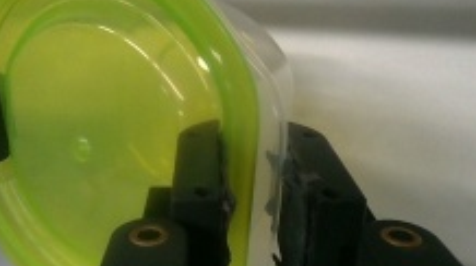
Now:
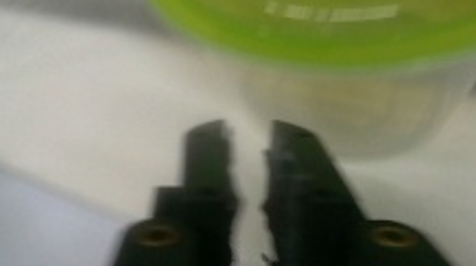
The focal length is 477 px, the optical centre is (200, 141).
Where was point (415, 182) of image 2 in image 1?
[306, 107]
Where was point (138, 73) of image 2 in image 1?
hidden
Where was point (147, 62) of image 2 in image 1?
hidden
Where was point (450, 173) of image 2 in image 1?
[332, 97]
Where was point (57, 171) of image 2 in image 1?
hidden
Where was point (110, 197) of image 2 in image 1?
hidden
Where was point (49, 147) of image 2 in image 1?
hidden
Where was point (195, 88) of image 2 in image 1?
hidden
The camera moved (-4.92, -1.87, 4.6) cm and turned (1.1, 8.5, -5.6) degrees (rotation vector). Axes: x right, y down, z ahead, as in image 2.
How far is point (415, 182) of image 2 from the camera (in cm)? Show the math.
Same point in image 1: (306, 107)
Lens distortion: small
With the camera's turn undone = (306, 107) rotated by (-1.1, -8.5, 5.6) degrees = (236, 124)
Shift in x = 236 - 415 = -179 px
Pixels from centre = 236 - 200 = 36 px
Depth = (focal length * move right - pixels from centre * move ahead) / shift = (477 * (-4.92) - 36 * 4.6) / (-179) = (-2346.84 - 165.6) / (-179) = -2512.44 / (-179) = 14.0 cm
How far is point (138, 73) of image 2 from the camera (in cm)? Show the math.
Same point in image 1: hidden, so can't triangulate
Depth by eye ~ 19.1 cm
